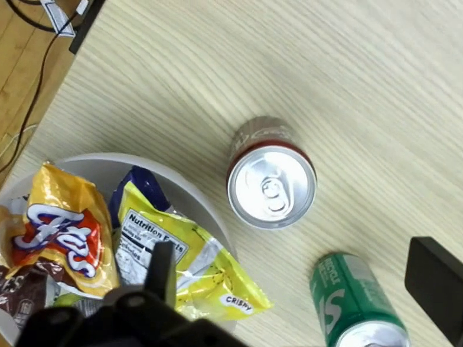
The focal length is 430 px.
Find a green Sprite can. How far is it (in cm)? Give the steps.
Pixel: (360, 322)
Endpoints: (319, 318), (386, 296)
Size in the image = sqrt((386 - 319)^2 + (318 - 296)^2) = 71 px
Actual size ≈ 5.2 cm
Distance from the camera = focal length * actual size / size in the image = 430 * 5.2 / 71 = 31.5 cm
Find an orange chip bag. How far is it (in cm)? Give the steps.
Pixel: (55, 238)
Endpoints: (46, 272), (71, 174)
Size in the image = sqrt((71 - 46)^2 + (272 - 174)^2) = 101 px
Actual size ≈ 7.0 cm
Distance from the camera = focal length * actual size / size in the image = 430 * 7.0 / 101 = 29.8 cm
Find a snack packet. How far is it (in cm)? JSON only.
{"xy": [218, 294], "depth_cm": 30.3}
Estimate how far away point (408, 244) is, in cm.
38.0
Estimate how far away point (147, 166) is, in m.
0.289
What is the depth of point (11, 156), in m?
1.233
